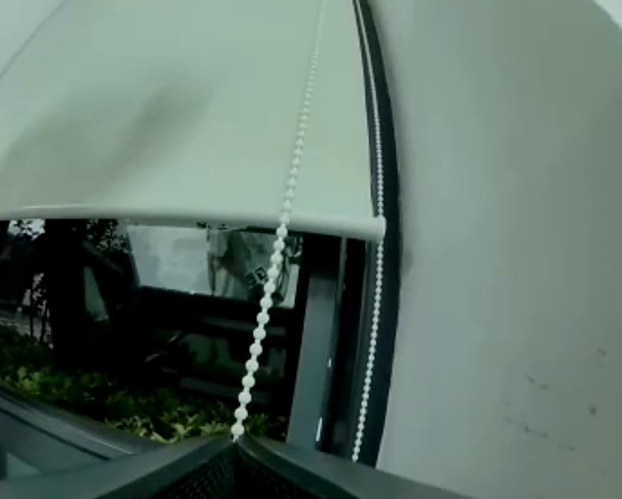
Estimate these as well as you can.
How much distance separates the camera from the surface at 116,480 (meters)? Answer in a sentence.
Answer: The range from the camera to the surface at 116,480 is 0.042 metres.
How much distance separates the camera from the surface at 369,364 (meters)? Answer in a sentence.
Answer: The range from the camera to the surface at 369,364 is 0.227 metres.
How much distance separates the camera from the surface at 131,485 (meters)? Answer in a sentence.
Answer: The range from the camera to the surface at 131,485 is 0.042 metres.
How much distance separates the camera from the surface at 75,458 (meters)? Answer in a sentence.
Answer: The range from the camera to the surface at 75,458 is 0.188 metres.
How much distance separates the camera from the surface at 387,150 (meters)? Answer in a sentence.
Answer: The range from the camera to the surface at 387,150 is 0.310 metres.
